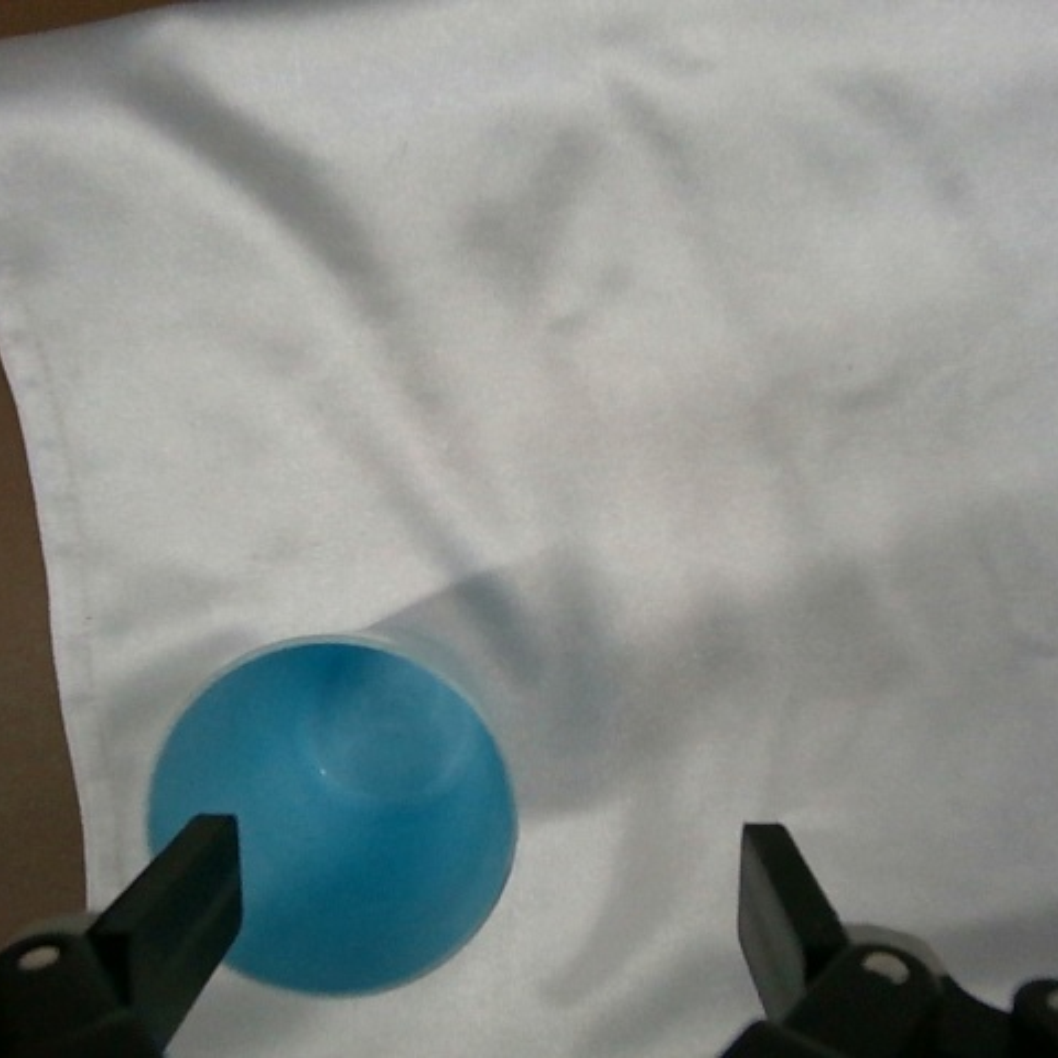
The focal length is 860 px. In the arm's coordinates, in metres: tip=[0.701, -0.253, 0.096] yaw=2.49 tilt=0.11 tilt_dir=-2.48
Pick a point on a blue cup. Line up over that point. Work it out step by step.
Blue cup: at (333, 814)
Spot straight below the gripper: (497, 802)
Gap right in the picture ~ -0.048 m
Gap up in the picture ~ -0.016 m
Picture right, in the arm's axes = (cos(yaw), sin(yaw)) = (cos(2.49), sin(2.49)) = (-0.795, 0.606)
Picture up, in the arm's axes = (-sin(yaw), cos(yaw)) = (-0.606, -0.795)
Move = gap right * picture right + gap up * picture up = -0.048 * (-0.795, 0.606) + (-0.016) * (-0.606, -0.795) = (0.048, -0.016) m
Target = tip + move = (0.701, -0.253) + (0.048, -0.016) = (0.749, -0.269) m
Distance to move = sqrt(0.048**2 + (-0.016)**2) = 0.051 m
Already lined up (within 0.02 m)? 0.051 >= 0.02, so no
